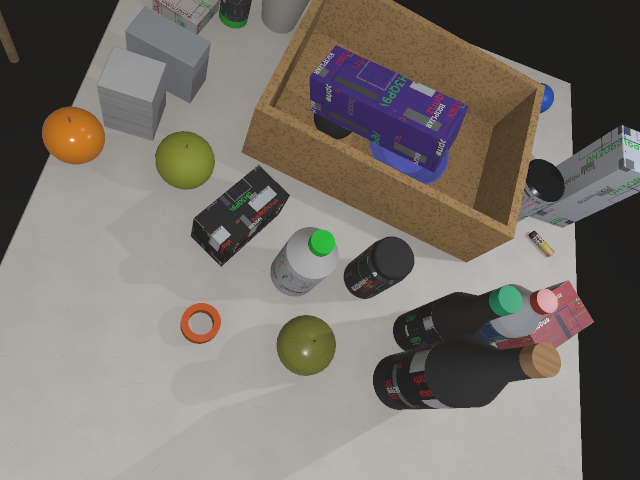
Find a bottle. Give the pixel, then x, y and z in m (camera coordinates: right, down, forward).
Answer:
[458, 373], at (0.143, 0.138, 0.508)

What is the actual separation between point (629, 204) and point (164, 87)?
2122 millimetres

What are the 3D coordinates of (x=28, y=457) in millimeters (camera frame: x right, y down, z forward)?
(-324, 242, 547)

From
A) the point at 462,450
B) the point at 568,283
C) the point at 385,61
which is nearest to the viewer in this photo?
the point at 462,450

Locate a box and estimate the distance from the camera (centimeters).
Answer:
(132, 93), 61.9 centimeters

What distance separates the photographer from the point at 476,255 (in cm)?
77.2

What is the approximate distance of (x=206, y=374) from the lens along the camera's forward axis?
0.630 metres

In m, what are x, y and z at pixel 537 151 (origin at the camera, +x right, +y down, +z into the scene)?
(0.412, -0.168, 0.933)

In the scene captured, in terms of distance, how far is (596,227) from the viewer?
2027 millimetres

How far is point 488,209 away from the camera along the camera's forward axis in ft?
2.560

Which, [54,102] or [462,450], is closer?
[462,450]

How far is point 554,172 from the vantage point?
77.4 cm

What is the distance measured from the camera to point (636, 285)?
6.522 ft

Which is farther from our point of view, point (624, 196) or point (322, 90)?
point (624, 196)

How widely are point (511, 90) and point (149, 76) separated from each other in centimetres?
58.0

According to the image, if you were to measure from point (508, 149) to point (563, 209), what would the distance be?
0.142 m

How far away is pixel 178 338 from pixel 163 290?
0.218 ft

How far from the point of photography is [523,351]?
44.2 cm

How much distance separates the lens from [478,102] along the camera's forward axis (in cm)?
88.1
